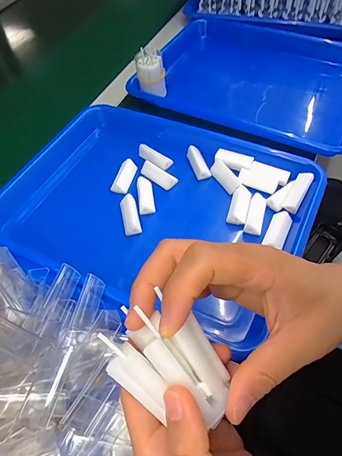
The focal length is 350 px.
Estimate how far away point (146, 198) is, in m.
0.396
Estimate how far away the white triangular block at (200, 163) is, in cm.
42.9
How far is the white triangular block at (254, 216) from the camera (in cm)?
37.7
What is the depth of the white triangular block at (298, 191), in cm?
38.1
